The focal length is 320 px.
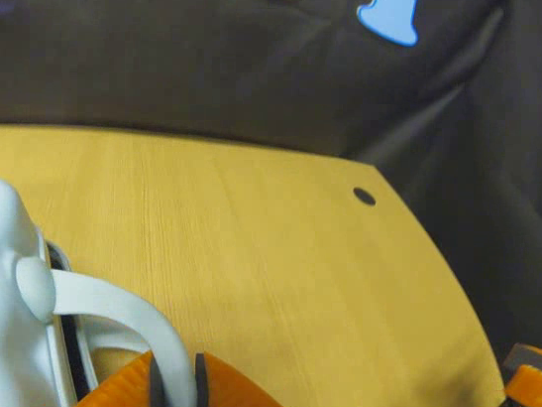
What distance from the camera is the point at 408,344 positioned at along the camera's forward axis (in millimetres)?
346

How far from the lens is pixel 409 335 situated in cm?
36.0

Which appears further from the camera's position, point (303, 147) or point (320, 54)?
point (303, 147)

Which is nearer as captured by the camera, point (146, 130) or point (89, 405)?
point (89, 405)

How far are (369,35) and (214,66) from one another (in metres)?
0.30

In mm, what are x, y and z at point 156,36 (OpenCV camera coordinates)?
(-143, -276, 375)

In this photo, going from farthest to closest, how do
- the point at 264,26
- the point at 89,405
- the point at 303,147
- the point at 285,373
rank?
the point at 303,147 > the point at 264,26 > the point at 285,373 > the point at 89,405

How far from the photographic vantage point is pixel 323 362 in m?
0.28

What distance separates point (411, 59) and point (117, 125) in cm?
60.1

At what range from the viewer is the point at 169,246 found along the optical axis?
328 mm

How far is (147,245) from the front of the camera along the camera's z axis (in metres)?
0.32

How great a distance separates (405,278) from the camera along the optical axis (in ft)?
1.48

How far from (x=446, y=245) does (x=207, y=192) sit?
2.746 ft

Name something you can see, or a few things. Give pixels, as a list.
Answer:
- thin curved handle (120, 312)

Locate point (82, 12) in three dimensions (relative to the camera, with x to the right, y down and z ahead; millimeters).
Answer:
(-223, -305, 299)

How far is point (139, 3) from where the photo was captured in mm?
324

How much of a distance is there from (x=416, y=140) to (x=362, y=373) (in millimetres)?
623

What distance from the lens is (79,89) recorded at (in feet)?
1.27
